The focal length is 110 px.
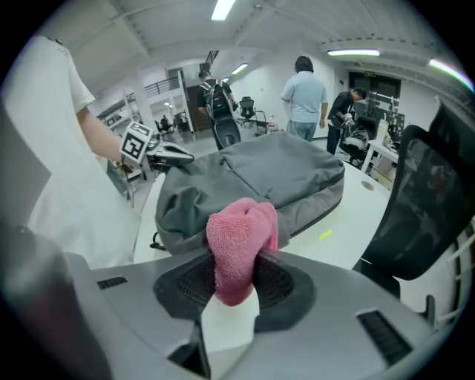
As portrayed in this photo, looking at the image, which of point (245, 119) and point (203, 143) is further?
point (245, 119)

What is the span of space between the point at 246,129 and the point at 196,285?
4.478m

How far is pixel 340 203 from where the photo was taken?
8.93 inches

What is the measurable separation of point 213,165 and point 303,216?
0.835ft

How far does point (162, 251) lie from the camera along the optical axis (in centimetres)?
20.3

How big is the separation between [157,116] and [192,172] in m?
8.095

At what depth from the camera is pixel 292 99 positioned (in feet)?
3.514

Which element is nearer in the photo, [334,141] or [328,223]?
[328,223]

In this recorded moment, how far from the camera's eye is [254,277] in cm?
8.1

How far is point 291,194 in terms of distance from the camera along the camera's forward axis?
16.5cm

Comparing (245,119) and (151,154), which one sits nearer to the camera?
(151,154)

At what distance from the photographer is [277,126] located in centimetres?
316.0

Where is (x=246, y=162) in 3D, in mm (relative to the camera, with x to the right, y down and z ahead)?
(28, -82, 297)

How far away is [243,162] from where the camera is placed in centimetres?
29.9

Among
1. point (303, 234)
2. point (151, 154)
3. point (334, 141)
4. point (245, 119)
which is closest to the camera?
point (303, 234)

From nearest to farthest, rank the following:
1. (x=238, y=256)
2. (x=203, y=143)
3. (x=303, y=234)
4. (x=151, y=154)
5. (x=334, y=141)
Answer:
(x=238, y=256), (x=303, y=234), (x=151, y=154), (x=334, y=141), (x=203, y=143)

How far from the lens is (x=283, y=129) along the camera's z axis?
3006mm

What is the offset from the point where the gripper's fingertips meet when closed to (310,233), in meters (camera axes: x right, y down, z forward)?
(0.153, 0.026, 0.085)

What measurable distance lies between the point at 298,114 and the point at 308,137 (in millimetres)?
357

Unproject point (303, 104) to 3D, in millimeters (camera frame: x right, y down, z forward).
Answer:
(831, -1086, 1046)

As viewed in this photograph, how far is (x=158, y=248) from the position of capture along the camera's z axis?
8.11 inches

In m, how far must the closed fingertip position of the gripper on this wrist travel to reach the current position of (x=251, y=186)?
0.140

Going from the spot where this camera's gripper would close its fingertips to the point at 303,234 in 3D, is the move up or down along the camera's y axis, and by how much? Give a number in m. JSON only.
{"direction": "down", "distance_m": 0.028}

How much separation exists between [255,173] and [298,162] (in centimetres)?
12.4

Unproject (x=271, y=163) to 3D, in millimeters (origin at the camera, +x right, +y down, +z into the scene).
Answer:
(94, -78, 282)

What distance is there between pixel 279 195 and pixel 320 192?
0.342 feet

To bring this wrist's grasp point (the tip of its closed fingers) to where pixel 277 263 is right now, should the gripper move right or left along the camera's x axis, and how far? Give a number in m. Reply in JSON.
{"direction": "right", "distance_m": 0.036}
